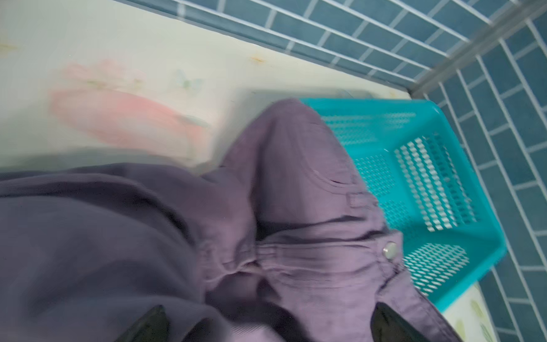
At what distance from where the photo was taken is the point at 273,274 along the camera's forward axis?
19.8cm

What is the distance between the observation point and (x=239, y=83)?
14.14 inches

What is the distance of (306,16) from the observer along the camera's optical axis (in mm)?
422

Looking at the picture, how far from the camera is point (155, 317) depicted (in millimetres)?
78

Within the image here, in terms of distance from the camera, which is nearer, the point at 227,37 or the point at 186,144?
the point at 186,144

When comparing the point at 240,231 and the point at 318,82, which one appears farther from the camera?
the point at 318,82

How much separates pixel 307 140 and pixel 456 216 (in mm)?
376

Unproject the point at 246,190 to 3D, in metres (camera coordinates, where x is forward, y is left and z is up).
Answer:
(0.254, 0.034, -0.023)

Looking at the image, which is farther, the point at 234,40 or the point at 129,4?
the point at 234,40

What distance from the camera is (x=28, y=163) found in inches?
8.07

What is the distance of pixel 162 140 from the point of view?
271 mm

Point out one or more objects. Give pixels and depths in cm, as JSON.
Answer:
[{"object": "trousers", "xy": [300, 182], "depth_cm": 20.5}]

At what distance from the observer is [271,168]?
231 millimetres

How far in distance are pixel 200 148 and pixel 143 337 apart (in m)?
0.24

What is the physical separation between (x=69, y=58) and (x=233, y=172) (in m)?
0.24

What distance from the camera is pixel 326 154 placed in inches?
8.51

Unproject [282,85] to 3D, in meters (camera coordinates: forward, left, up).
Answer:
(0.404, -0.015, 0.148)

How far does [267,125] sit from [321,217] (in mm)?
112
